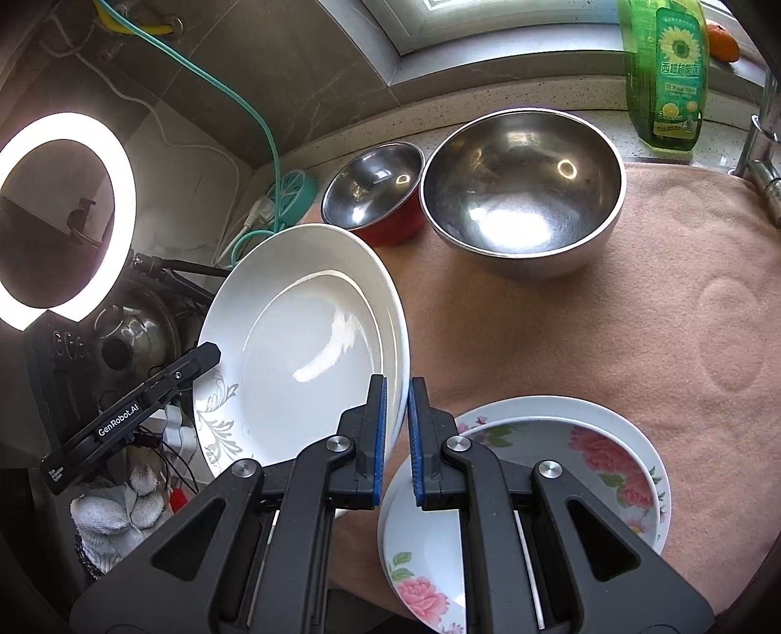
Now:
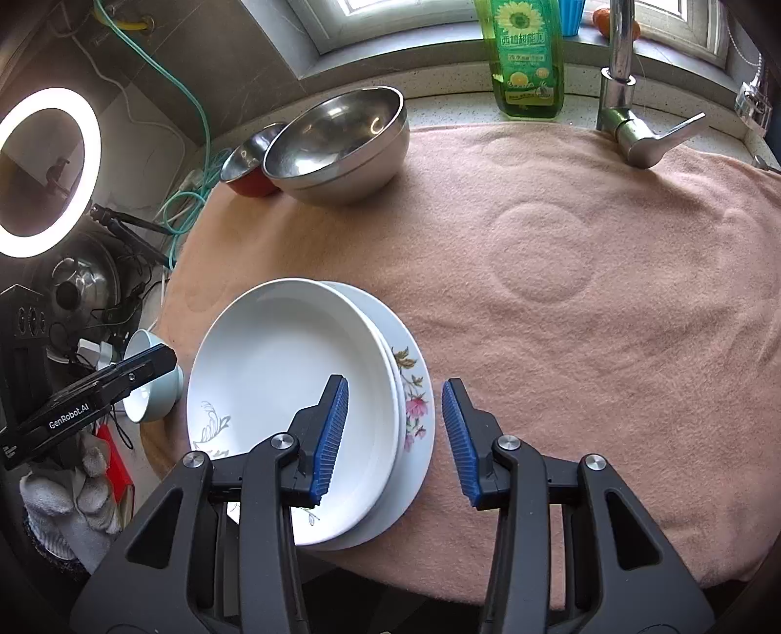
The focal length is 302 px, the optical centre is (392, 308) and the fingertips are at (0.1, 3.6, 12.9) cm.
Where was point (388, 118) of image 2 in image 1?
[584, 160]
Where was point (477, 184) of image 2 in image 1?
[675, 254]
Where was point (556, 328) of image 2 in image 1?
[741, 414]
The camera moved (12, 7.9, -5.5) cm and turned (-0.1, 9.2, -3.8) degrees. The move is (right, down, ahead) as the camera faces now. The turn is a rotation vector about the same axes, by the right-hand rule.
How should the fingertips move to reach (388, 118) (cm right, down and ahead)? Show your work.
Match in image 1: (584, 160)
Lens distortion: too large to triangulate
Depth ≈ 23.7 cm
Right of the camera ≈ -0.3 cm
Down from the camera ≈ -17.5 cm
Offset = (right, down, depth) − fingertips = (-0.3, -17.5, 23.7) − (0.1, 3.6, 12.9) = (-0.4, -21.1, 10.8) cm
Between the fingers? no
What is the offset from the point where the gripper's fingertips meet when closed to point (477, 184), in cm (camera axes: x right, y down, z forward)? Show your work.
Match in image 1: (675, 254)
Lens distortion: too large to triangulate
Depth ≈ 23.8 cm
Right of the camera ≈ 7.4 cm
Down from the camera ≈ -10.7 cm
Offset = (right, down, depth) − fingertips = (7.4, -10.7, 23.8) − (0.1, 3.6, 12.9) = (7.3, -14.3, 10.9) cm
Between the fingers? no
